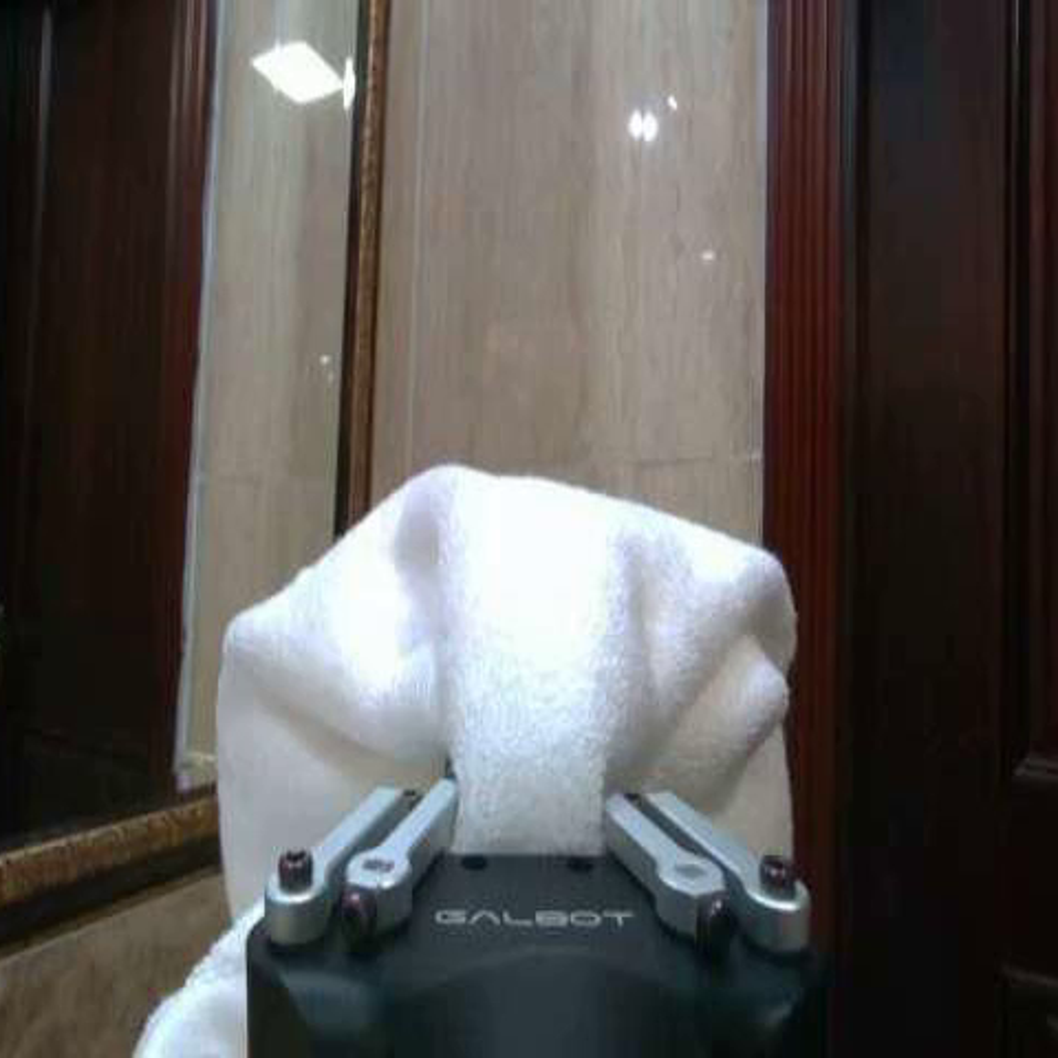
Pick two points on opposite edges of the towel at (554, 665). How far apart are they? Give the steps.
Actual size ≈ 20.4 cm
Edges: (218, 700), (795, 641)
Apparent size = √((795 - 218)² + (700 - 641)²) = 580 px
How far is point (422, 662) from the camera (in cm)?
21.3
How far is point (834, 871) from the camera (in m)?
0.552
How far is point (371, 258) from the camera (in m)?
0.713
